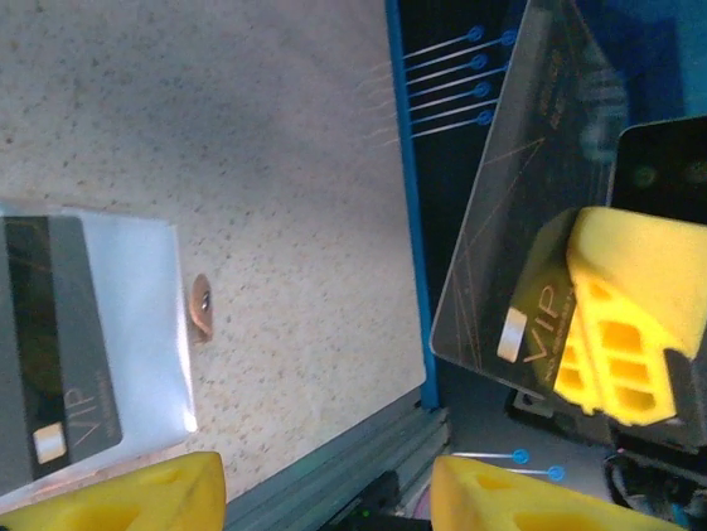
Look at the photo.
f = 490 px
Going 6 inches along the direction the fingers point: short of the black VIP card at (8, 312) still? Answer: Nope
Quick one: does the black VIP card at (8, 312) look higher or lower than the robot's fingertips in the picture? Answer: Higher
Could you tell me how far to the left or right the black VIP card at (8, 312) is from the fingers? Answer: 4.0 inches to the left
